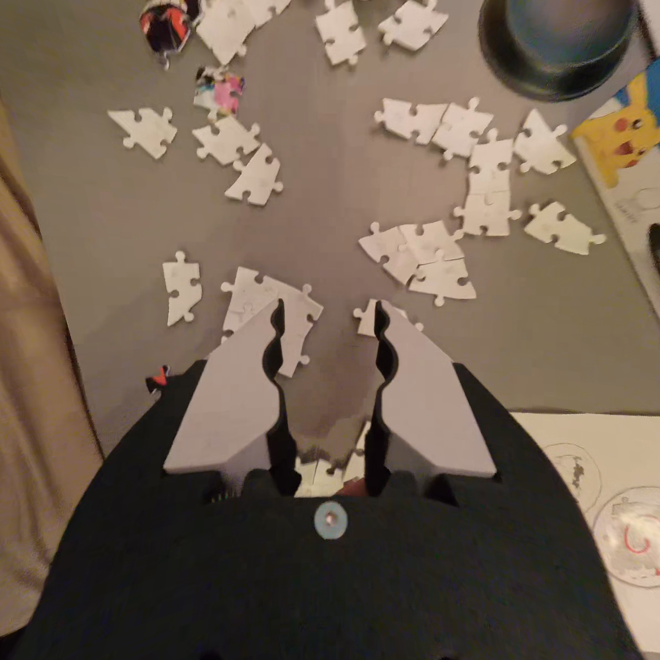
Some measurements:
1. the depth at the spot at pixel (588,438) in centimeters? Reply in plain English.
Around 17.2 centimeters.
2. Tell me the distance from the viewpoint to the spot at pixel (532,2). Use centimeters. Reply in plain English.
Depth: 16.0 centimeters.
3. the depth at the spot at pixel (471,70) in centimeters? Reply in plain English.
It's 17.4 centimeters away.
4. Let me know the depth of the spot at pixel (347,26). Use centimeters. Reply in plain English.
The spot at pixel (347,26) sits about 17.4 centimeters away.
5. How far off is the spot at pixel (116,136) from the spot at pixel (347,26) in centimeters? Reply in plain English.
Looks like 16.3 centimeters.
6. I need to know which is nearer the camera, the spot at pixel (4,598) or the spot at pixel (561,203). Reply in plain English.
The spot at pixel (561,203) is closest.
